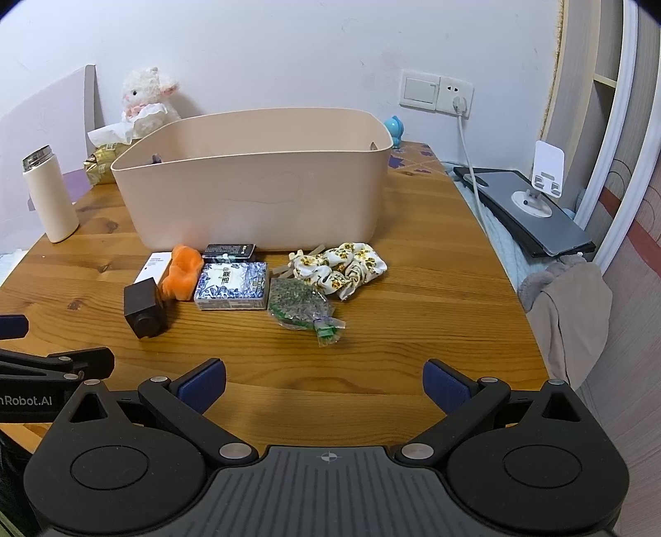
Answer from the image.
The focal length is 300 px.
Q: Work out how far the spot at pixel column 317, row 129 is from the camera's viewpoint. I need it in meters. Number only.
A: 0.406
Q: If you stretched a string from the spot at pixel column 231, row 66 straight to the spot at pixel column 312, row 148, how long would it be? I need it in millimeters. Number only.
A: 382
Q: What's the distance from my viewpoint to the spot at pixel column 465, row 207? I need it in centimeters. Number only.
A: 43.4
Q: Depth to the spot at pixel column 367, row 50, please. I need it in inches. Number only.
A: 20.5
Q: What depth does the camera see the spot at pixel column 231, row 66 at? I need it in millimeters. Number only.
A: 549
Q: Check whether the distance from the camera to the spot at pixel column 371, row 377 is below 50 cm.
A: Yes
